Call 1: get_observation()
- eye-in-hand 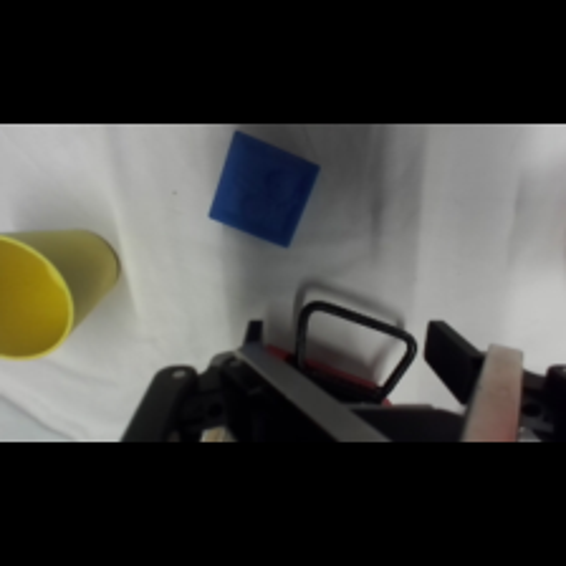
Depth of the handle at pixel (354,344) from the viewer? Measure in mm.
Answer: 286 mm.
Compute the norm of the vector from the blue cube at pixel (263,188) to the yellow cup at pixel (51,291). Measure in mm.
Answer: 199 mm.
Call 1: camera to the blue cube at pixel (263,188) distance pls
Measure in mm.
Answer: 197 mm.
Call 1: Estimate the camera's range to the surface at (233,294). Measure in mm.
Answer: 268 mm.
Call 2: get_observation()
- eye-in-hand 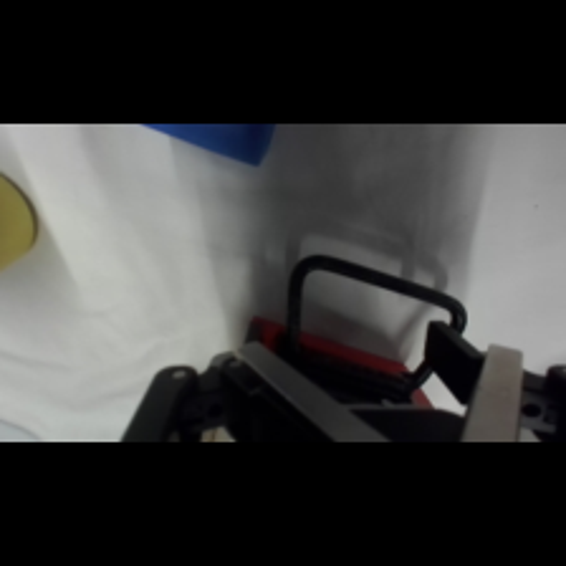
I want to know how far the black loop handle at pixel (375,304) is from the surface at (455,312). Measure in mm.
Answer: 47 mm.
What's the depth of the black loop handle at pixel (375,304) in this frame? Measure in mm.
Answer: 203 mm.
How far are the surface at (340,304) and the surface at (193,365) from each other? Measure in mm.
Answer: 116 mm.
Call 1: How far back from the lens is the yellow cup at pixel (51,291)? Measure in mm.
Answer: 252 mm.
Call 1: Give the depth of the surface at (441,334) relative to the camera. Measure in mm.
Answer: 134 mm.
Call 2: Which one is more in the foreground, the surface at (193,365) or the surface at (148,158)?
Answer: The surface at (148,158).
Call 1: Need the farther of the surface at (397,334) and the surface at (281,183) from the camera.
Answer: The surface at (397,334).
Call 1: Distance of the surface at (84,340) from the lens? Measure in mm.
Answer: 277 mm.
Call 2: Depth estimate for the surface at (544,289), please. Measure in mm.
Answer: 196 mm.
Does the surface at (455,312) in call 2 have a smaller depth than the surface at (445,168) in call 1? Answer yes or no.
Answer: Yes.
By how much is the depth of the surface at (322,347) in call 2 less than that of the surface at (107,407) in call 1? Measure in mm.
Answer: 100 mm.
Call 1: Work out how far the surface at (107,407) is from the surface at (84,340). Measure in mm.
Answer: 74 mm.
